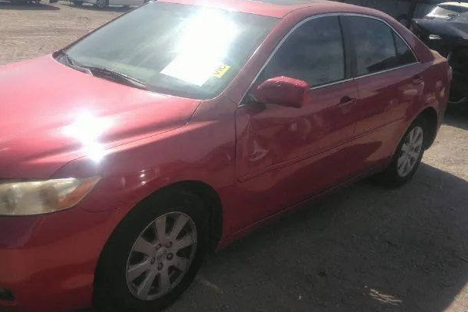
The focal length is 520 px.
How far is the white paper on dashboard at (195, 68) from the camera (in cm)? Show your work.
Edge pixels: (159, 72), (224, 64)
True size ≈ 38.1 cm
Size in pixels = √((224 − 159)² + (72 − 64)²) = 65 px
Depth = focal length × true size / size in pixels = 520 × 38.1 / 65 = 304.8 cm
